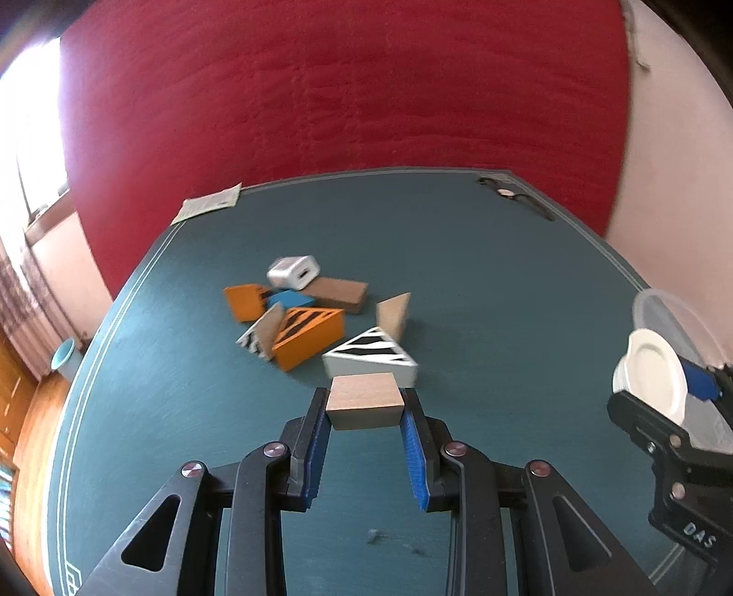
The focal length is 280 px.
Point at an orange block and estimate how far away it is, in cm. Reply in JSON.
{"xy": [309, 332], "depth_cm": 19.6}
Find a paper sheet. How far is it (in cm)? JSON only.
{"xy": [192, 207], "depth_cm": 47.1}
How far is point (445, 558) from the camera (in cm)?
11.0
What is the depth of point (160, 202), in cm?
51.7
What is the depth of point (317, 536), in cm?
12.3
